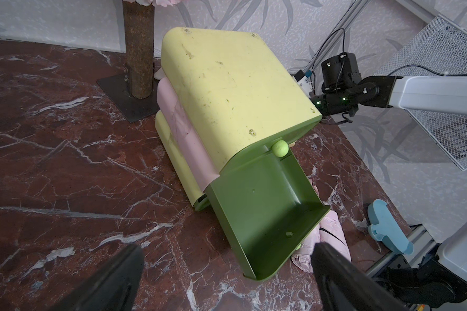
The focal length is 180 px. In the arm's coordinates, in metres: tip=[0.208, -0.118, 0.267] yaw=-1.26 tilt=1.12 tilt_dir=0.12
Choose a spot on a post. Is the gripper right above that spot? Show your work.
Post: pixel (138, 48)
Spot straight below the gripper: (170, 275)
Offset right in the image ≈ -0.135 m
Offset up in the image ≈ 0.342 m
Image right, in the arm's axes = (cos(yaw), sin(yaw)) = (cos(-1.26), sin(-1.26)) = (0.306, -0.952)
Image up, in the arm's axes = (-sin(yaw), cos(yaw)) = (0.952, 0.306)
Move = offset right · image right + offset up · image up = -0.135 · (0.306, -0.952) + 0.342 · (0.952, 0.306) = (0.284, 0.233) m
Target = tip + move = (0.208, -0.118) + (0.284, 0.233) = (0.492, 0.115) m
Distance to move = √(0.284² + 0.233²) = 0.367 m
Lined up (within 0.02 m)? 0.367 ≥ 0.02, so no
